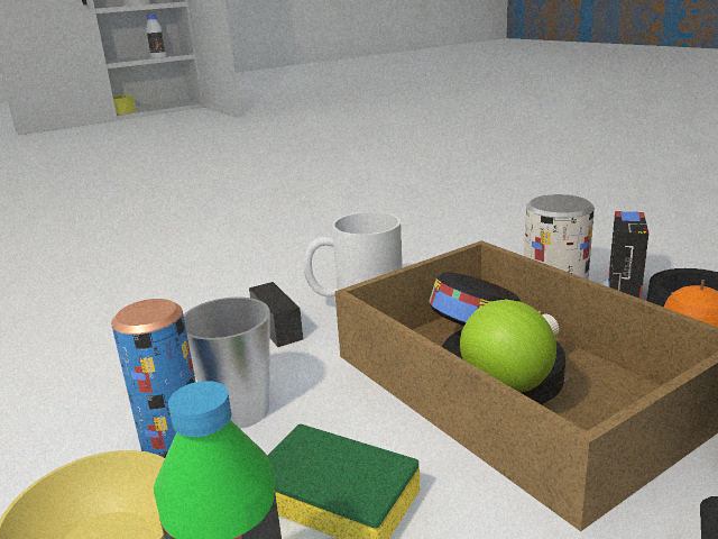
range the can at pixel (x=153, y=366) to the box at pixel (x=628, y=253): 20.1 inches
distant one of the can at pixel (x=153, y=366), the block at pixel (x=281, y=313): the block
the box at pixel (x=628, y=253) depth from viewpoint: 28.4 inches
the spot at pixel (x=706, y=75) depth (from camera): 85.2 inches
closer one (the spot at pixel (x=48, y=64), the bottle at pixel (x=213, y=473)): the bottle at pixel (x=213, y=473)
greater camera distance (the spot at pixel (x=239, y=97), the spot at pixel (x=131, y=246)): the spot at pixel (x=239, y=97)
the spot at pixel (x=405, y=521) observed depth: 18.5 inches
